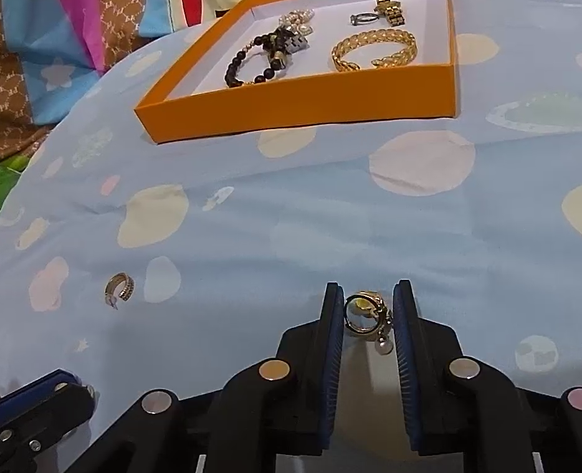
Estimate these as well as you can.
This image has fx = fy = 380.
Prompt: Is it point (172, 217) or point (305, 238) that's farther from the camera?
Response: That's point (172, 217).

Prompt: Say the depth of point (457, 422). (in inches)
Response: Around 2.6 inches.

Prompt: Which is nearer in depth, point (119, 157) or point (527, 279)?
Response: Point (527, 279) is closer to the camera.

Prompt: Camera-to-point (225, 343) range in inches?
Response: Depth: 5.8 inches.

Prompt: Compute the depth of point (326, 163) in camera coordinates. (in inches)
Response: Maybe 7.4 inches.

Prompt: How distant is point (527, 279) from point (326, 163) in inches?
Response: About 4.3 inches apart.

